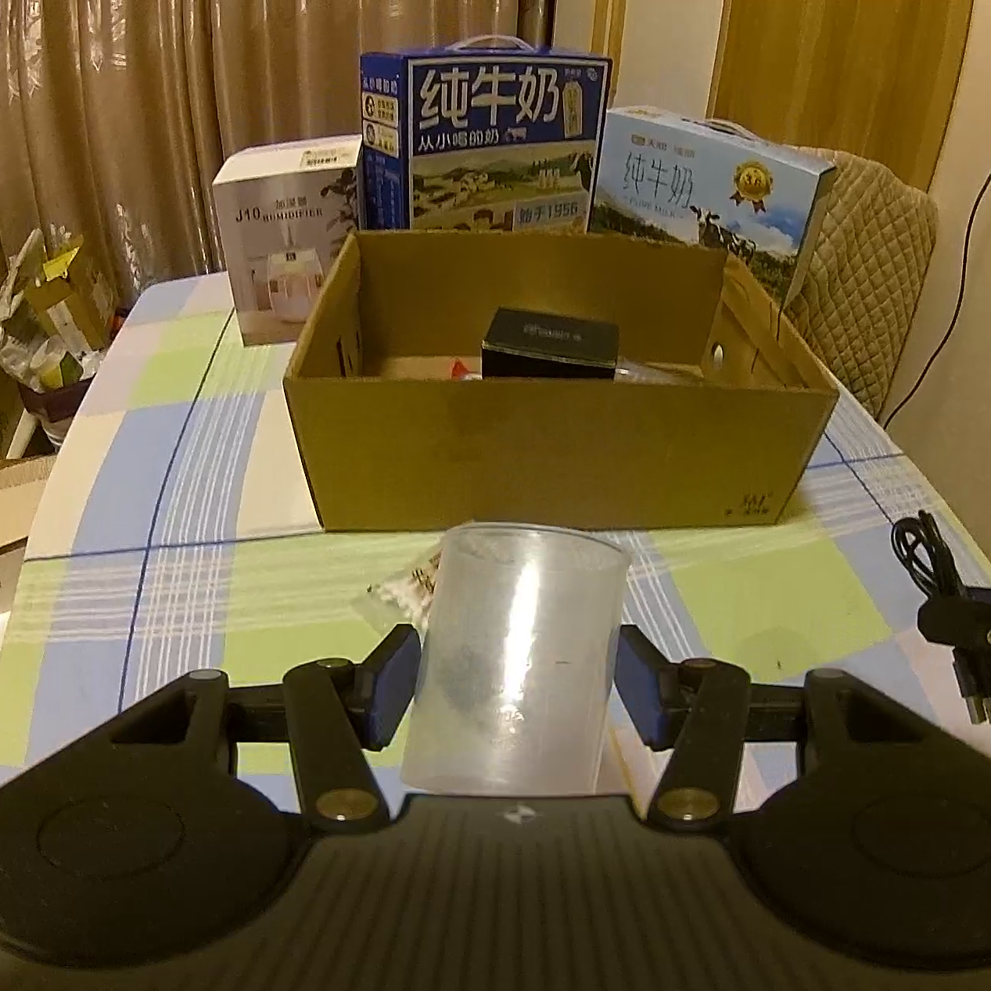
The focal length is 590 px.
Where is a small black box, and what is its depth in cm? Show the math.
Location: (550, 345)
Edges: (482, 343), (618, 344)
Apparent size = √((618 - 482)² + (344 - 343)²) = 136 px
Physical size ≈ 8.0 cm
Depth = focal length × physical size / apparent size = 590 × 8.0 / 136 = 34.7 cm
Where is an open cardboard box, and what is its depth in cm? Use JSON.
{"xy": [558, 462], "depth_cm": 34.9}
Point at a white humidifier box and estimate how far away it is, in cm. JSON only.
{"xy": [284, 243], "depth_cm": 46.5}
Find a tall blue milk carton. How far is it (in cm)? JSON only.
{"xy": [487, 141], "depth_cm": 45.2}
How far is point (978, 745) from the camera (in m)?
0.280
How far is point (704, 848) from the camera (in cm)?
5.2
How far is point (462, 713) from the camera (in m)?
0.128
